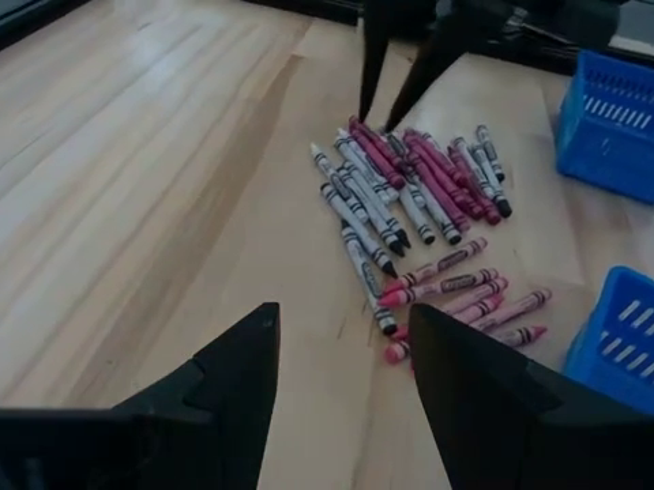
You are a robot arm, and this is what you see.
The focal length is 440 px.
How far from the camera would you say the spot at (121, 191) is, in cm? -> 29.7 centimeters
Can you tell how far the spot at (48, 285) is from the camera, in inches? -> 9.4 inches
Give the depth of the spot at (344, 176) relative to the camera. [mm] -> 336 millimeters
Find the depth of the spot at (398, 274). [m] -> 0.286 meters
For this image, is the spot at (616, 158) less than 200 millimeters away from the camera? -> no
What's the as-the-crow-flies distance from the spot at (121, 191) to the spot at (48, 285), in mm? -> 85 millimeters
